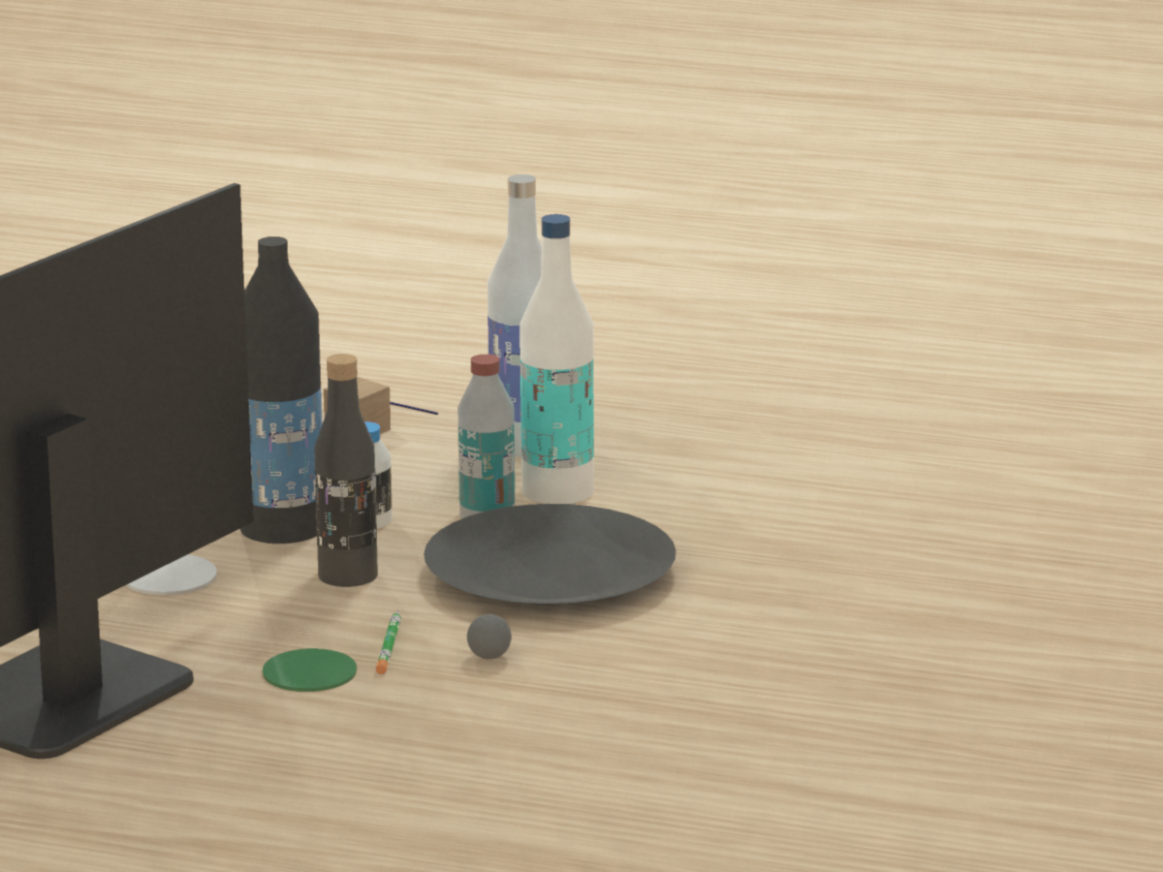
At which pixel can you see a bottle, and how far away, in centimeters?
(345, 483), 404.6 centimeters

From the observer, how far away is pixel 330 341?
473.8 cm

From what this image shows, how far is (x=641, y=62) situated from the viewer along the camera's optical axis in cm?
577.7

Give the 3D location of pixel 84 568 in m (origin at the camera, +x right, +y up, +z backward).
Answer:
(-0.458, -0.122, -3.791)

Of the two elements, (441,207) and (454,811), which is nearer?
(454,811)

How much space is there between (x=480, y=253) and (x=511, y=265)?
0.687 m

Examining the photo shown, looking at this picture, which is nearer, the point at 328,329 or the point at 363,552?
the point at 363,552

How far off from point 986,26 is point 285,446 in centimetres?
208.1

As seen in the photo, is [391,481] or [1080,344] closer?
[391,481]

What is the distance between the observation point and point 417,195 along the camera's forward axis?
523.3 centimetres

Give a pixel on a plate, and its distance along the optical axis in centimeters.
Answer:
(550, 553), 415.2 centimeters

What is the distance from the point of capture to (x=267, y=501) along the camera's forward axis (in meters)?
4.173

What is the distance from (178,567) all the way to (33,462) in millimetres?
420

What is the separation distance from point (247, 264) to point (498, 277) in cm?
71.6

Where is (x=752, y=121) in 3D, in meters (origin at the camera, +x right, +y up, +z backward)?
(0.229, 0.422, -5.516)

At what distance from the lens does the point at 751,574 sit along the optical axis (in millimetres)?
4111

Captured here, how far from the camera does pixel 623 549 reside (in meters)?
4.150

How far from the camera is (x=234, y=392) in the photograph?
3.959m

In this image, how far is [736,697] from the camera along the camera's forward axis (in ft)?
12.616
